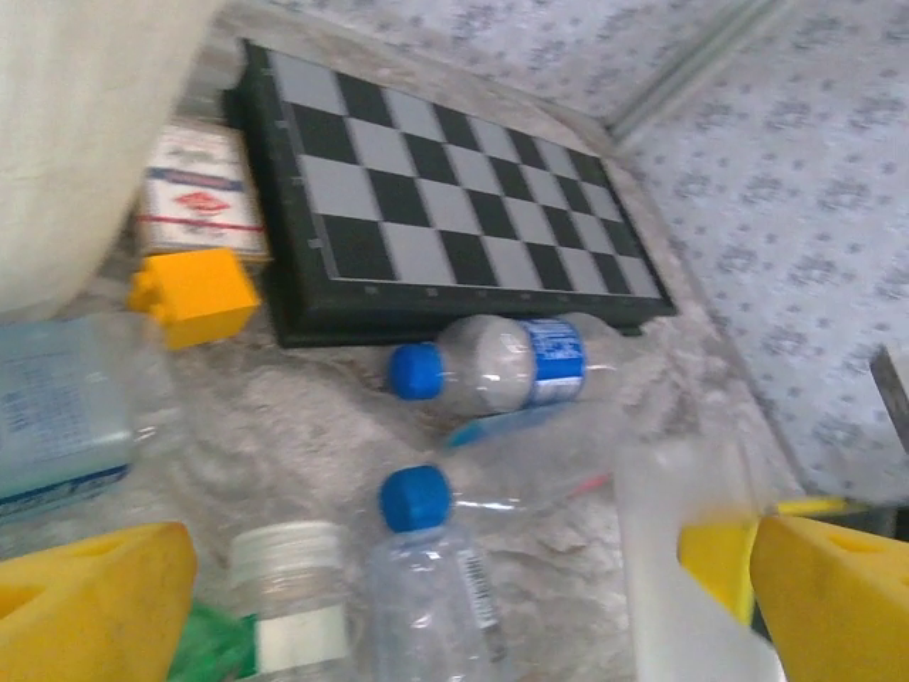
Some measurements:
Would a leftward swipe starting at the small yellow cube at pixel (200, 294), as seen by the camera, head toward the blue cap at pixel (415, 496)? no
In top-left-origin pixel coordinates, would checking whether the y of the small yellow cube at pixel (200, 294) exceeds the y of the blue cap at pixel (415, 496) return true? no
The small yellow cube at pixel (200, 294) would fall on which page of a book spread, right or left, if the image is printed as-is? left
